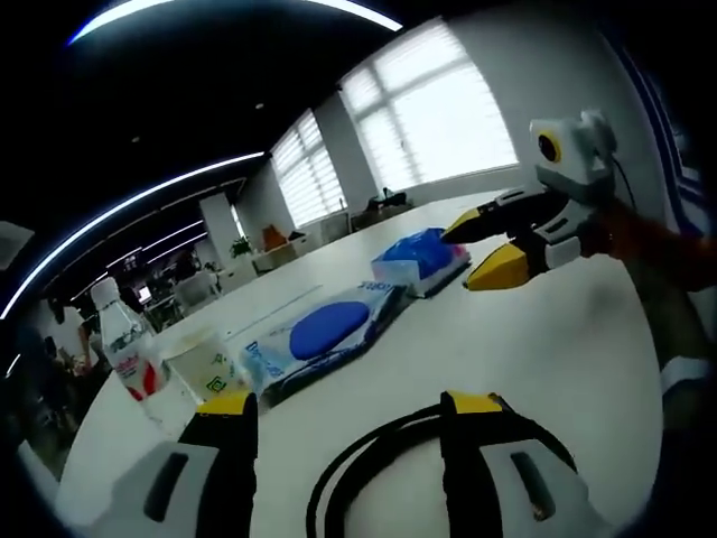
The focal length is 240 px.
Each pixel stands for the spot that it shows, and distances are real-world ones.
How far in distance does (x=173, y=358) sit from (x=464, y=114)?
9.079 feet

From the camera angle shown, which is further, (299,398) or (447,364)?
(299,398)

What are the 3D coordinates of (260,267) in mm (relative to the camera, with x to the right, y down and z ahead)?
(-1456, -268, 3462)

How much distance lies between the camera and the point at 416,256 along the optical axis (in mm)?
310

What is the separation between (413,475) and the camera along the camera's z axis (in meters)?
0.100

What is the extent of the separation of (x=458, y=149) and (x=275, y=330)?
8.578 feet

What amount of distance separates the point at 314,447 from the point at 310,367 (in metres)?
0.088

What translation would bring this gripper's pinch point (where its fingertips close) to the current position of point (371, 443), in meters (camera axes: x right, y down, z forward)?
(0.013, 0.048, -0.001)

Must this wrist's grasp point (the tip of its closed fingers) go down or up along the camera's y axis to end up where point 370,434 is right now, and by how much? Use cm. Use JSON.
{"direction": "down", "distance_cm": 3.4}

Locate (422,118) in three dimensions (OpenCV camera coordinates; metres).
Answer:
(0.776, -1.904, 2.151)

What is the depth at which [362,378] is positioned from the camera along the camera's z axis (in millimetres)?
203

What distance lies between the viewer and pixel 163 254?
13.812 feet

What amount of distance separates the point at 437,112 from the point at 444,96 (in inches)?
8.56

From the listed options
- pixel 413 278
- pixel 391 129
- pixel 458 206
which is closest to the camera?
pixel 413 278

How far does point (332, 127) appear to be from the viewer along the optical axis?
3.120 metres

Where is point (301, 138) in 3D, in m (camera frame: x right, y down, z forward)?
(-0.984, -2.708, 3.729)

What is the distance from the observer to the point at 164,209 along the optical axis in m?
3.710

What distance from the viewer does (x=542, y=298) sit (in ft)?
0.652

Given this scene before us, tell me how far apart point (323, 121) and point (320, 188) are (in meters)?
1.233

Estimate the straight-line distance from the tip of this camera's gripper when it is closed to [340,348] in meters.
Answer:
0.127

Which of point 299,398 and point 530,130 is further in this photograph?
point 530,130

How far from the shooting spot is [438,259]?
322mm

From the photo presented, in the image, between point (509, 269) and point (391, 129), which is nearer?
point (509, 269)

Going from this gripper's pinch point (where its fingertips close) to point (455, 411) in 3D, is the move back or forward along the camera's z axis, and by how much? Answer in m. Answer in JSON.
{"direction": "back", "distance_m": 0.043}

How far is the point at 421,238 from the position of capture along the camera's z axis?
33.7cm

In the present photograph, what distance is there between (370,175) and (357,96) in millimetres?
1231

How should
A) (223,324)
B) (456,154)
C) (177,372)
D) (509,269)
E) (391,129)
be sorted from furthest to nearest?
(391,129), (456,154), (223,324), (177,372), (509,269)
